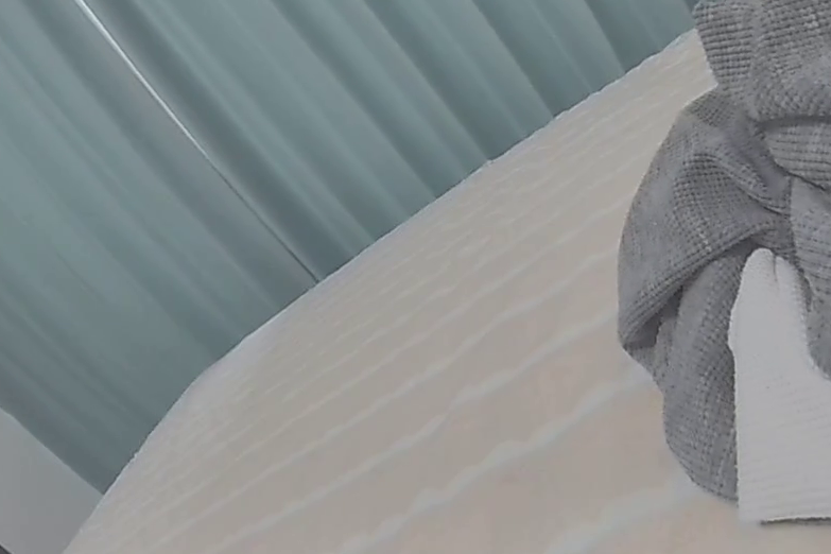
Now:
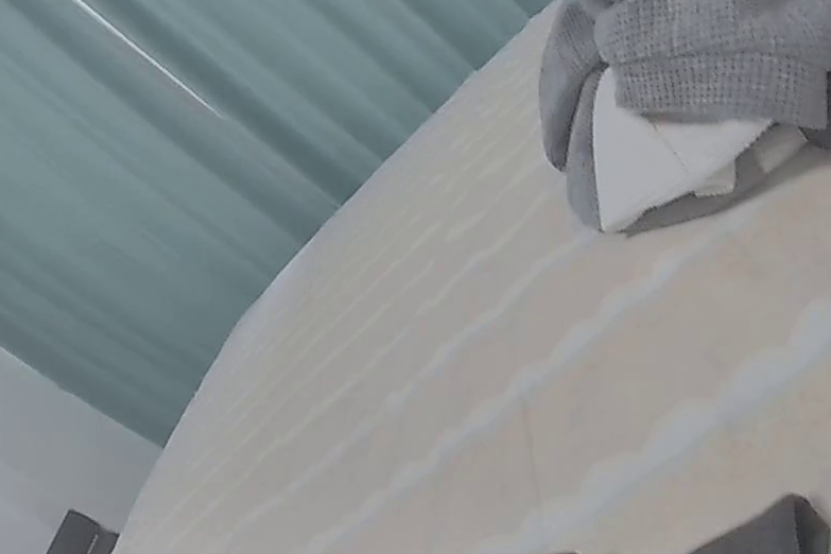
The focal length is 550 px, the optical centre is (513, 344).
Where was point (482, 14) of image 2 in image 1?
[503, 102]
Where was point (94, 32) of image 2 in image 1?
[97, 45]
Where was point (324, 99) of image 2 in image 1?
[323, 161]
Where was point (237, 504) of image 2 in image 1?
out of view
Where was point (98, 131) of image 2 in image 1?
[81, 150]
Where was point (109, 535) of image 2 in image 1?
out of view
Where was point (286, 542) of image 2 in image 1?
out of view
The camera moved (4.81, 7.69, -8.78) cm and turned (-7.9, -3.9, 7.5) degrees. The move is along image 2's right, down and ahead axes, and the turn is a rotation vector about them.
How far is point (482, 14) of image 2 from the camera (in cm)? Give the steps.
Same point in image 1: (503, 102)
Lens distortion: too large to triangulate
Depth: about 115.8 cm
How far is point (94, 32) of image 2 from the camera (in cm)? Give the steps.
Same point in image 1: (97, 45)
Lens distortion: too large to triangulate
Depth: about 112.5 cm
